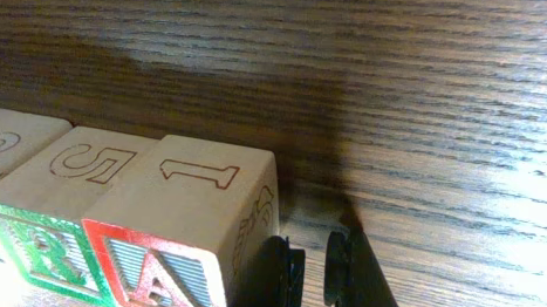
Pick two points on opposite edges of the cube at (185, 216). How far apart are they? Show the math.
Actual size ≈ 4.4 cm
Edge pixels: (123, 306), (234, 147)
Size in pixels = √((234 − 123)² + (306 − 147)²) = 194 px
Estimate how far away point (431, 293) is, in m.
0.10
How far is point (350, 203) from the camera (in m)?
0.09
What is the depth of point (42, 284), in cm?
9.5
